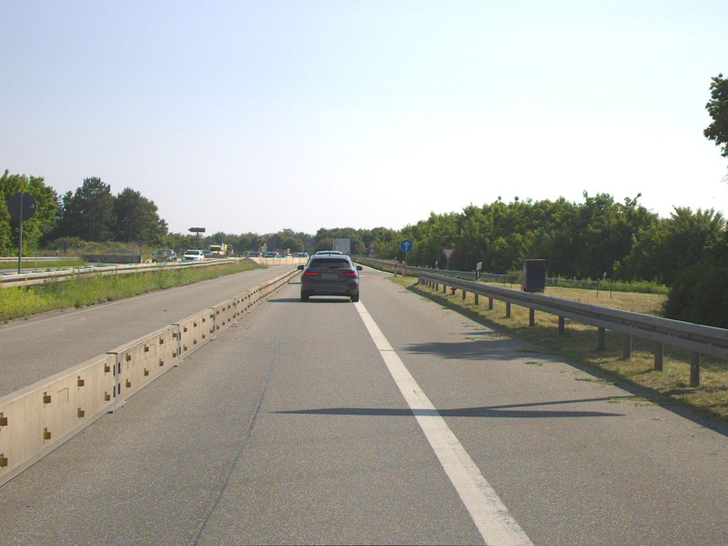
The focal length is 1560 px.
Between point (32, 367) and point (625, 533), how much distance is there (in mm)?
12940

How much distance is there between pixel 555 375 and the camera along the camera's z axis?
20.2 metres

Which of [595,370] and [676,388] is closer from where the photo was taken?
[676,388]

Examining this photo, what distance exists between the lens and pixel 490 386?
18514mm

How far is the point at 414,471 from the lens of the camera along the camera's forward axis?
36.7ft

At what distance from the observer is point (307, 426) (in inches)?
552

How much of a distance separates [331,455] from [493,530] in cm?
343

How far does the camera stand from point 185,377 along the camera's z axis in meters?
19.1

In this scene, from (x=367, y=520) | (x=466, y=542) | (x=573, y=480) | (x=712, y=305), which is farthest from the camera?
(x=712, y=305)

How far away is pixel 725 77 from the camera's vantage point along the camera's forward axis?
34820mm

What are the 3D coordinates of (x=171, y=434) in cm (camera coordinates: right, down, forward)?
(-165, 137, 1329)

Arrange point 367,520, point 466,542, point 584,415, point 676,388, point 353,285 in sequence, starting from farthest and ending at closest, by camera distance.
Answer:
point 353,285, point 676,388, point 584,415, point 367,520, point 466,542

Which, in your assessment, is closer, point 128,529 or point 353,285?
point 128,529

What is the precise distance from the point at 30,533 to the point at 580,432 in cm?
638

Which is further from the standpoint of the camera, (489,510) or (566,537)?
(489,510)

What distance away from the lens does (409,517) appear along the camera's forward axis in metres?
9.28

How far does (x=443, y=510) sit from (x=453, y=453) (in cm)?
270

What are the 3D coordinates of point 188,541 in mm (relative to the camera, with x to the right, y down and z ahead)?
(-953, 1444, 8448)

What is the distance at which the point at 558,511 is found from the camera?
9.55 m

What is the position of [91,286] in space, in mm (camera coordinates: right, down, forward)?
(-7653, 370, 43693)

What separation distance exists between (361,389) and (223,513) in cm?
866

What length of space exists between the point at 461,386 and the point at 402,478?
7.58 metres

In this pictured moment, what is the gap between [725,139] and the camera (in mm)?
35459
